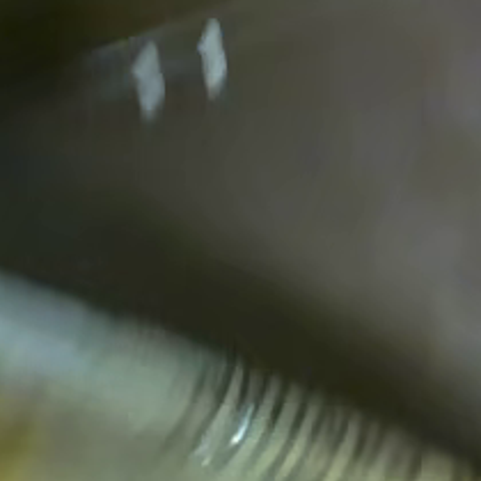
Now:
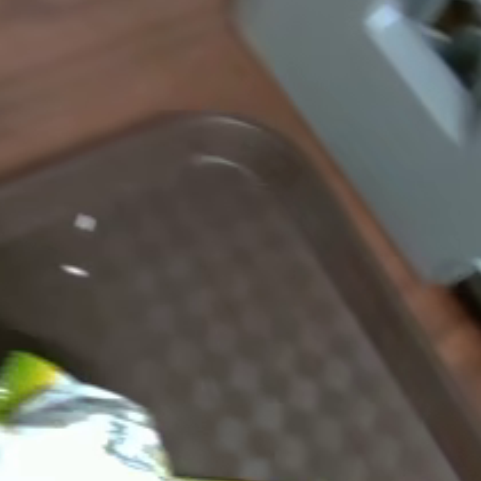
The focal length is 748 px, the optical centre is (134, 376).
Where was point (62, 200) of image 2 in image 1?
out of view
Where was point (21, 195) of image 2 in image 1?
out of view
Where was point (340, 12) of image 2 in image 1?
out of view
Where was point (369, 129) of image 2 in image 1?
out of view
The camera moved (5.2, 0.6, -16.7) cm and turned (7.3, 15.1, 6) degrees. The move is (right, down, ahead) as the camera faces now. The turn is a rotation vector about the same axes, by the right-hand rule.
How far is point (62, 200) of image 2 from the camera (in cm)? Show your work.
Same point in image 1: out of view, so can't triangulate
Depth by eye ≈ 29.9 cm
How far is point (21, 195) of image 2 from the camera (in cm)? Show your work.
Same point in image 1: out of view, so can't triangulate
Depth by eye ≈ 29.5 cm
